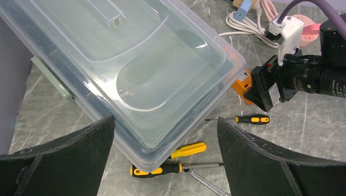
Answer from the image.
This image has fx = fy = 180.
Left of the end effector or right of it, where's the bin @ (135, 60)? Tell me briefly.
I'm going with left.
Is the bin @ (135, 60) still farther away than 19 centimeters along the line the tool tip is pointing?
No
